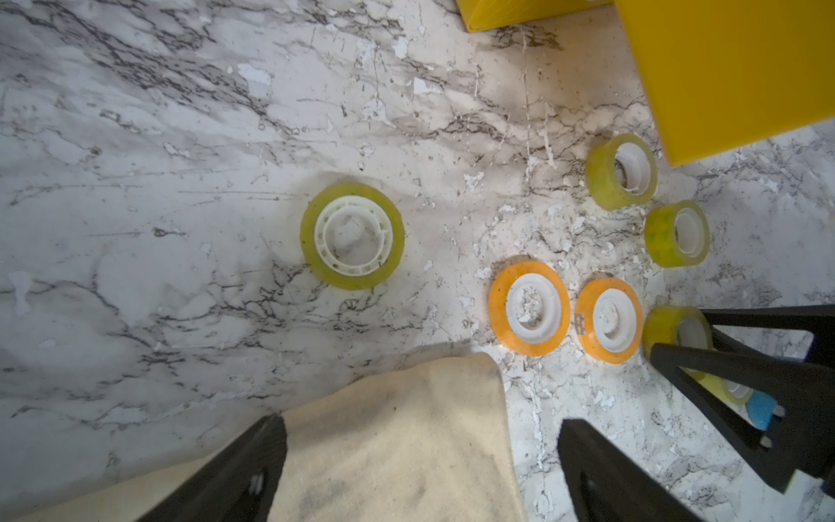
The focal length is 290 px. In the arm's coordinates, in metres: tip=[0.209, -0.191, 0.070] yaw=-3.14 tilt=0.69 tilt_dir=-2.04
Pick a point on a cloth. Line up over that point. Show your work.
Cloth: at (392, 460)
Spot straight below the gripper: (386, 393)
Offset right in the picture ≈ 0.006 m
Offset up in the picture ≈ -0.032 m
Picture right, in the arm's axes = (cos(yaw), sin(yaw)) = (cos(-3.14), sin(-3.14)) = (-1.000, -0.002)
Picture up, in the arm's axes = (-sin(yaw), cos(yaw)) = (0.002, -1.000)
Move = offset right · picture right + offset up · picture up = 0.006 · (-1.000, -0.002) + (-0.032) · (0.002, -1.000) = (-0.006, 0.032) m
New position = tip + move = (0.209, -0.191) + (-0.006, 0.032) = (0.203, -0.159) m
Distance to move = √((-0.006)² + 0.032²) = 0.033 m
Lined up already (within 0.02 m)? 0.033 ≥ 0.02, so no
